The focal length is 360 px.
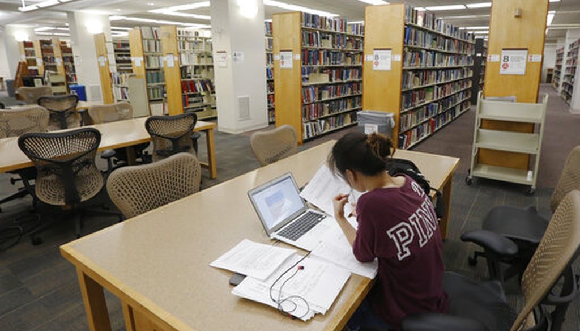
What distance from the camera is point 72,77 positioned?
41.2 feet

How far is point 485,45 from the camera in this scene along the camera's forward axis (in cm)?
1219

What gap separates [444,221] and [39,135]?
10.2 feet

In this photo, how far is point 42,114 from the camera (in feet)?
14.2

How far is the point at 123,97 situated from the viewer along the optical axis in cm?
910

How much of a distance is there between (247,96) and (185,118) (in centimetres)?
366

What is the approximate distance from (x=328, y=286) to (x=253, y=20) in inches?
268

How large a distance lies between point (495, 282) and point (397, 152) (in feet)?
4.36

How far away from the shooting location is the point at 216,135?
7.13 meters

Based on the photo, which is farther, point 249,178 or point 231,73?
point 231,73

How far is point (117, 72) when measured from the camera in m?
9.52

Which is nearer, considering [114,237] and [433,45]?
[114,237]

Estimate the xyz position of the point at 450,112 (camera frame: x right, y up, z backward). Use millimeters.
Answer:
(3746, 1240, -8516)

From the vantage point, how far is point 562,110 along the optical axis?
10.3 metres

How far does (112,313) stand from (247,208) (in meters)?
1.13

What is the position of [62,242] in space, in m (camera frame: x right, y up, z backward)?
(-1.90, -0.64, -3.04)

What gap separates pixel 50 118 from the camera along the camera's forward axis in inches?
212

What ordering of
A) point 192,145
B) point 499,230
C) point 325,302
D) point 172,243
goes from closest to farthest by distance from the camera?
1. point 325,302
2. point 172,243
3. point 499,230
4. point 192,145

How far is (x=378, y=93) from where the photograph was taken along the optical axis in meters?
5.11

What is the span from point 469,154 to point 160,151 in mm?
4532

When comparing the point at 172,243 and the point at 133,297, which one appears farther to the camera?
the point at 172,243

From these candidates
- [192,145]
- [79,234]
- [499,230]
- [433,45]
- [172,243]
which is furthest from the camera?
[433,45]

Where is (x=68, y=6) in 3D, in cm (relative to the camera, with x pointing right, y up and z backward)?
(-544, 391, -895)
